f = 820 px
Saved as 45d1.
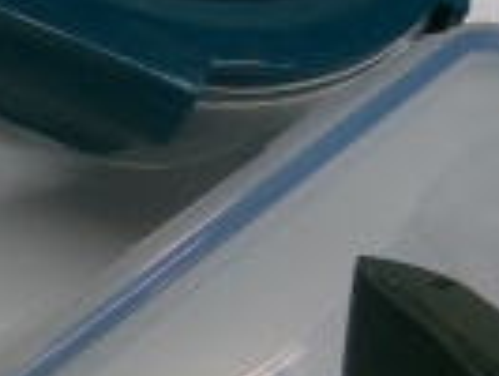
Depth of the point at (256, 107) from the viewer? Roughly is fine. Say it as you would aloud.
eighteen centimetres
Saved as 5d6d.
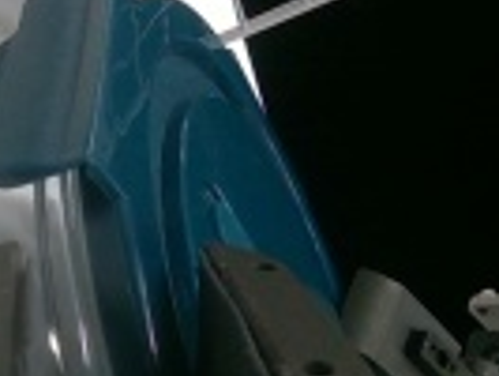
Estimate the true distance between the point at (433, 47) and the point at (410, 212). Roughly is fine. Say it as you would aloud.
twenty-three centimetres
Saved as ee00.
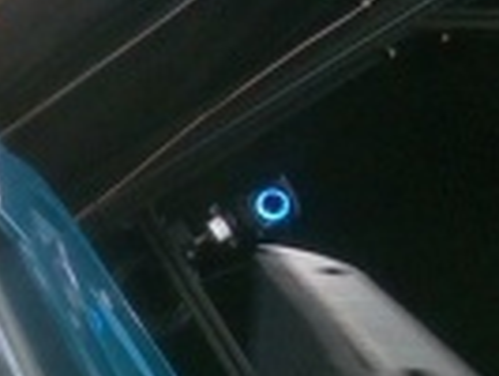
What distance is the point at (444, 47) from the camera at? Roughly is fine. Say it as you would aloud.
one hundred fifty-two centimetres
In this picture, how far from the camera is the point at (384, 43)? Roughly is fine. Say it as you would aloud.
one hundred forty-three centimetres
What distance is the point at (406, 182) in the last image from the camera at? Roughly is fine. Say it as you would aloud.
one hundred forty-four centimetres
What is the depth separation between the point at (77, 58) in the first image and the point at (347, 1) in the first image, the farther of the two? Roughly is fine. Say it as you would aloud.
three centimetres
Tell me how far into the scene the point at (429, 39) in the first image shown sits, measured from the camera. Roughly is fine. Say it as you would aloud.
twenty centimetres
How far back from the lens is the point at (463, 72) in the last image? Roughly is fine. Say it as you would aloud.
one hundred forty-nine centimetres
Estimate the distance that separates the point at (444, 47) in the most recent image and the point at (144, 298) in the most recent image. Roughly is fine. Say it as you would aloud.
sixty-six centimetres
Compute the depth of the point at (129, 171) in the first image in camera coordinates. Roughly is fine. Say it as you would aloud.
twenty-three centimetres
